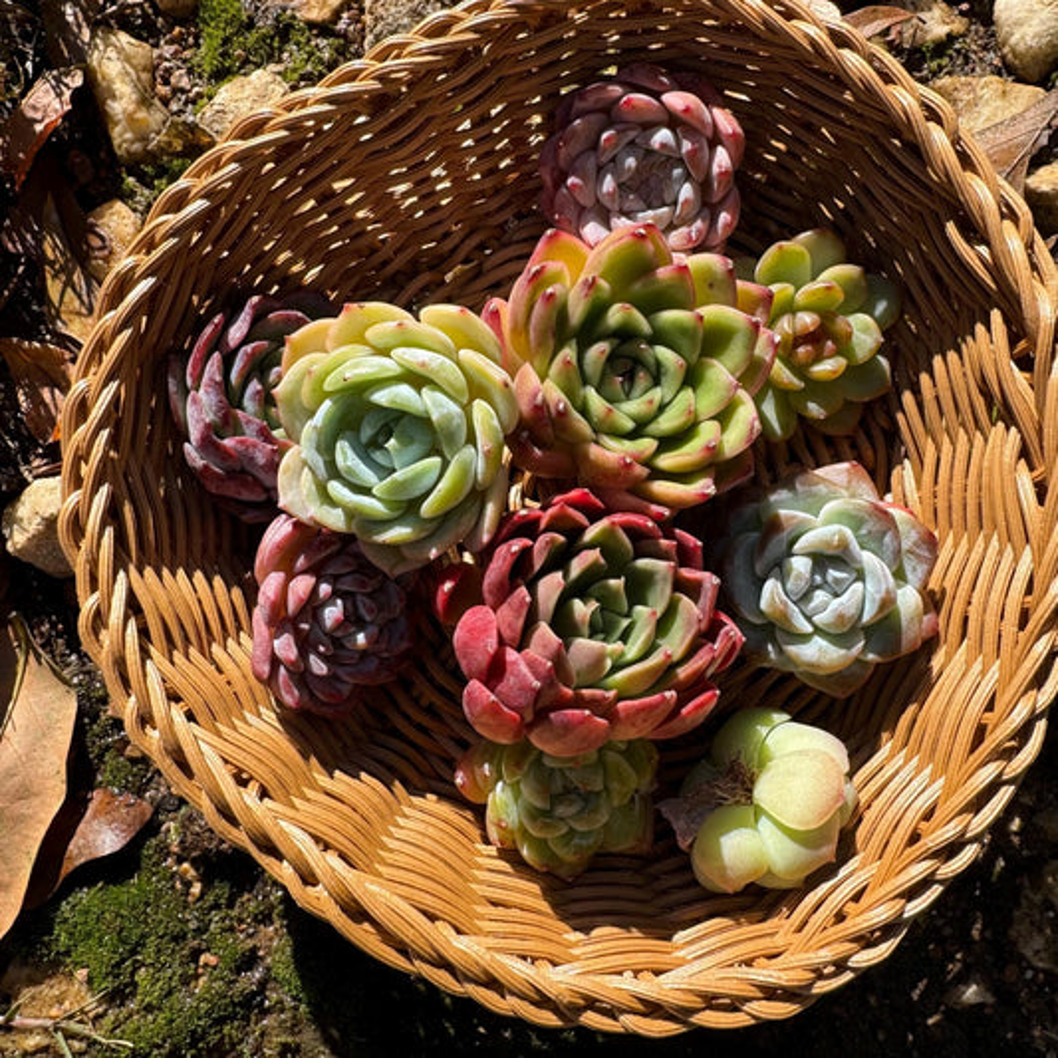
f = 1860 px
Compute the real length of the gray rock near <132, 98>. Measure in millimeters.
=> It comes to about 43 mm.
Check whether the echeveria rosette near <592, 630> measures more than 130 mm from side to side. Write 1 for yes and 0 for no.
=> 0
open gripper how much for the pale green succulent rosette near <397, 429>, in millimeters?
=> Best guess: 63 mm.
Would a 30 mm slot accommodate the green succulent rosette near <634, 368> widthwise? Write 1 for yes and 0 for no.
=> 0
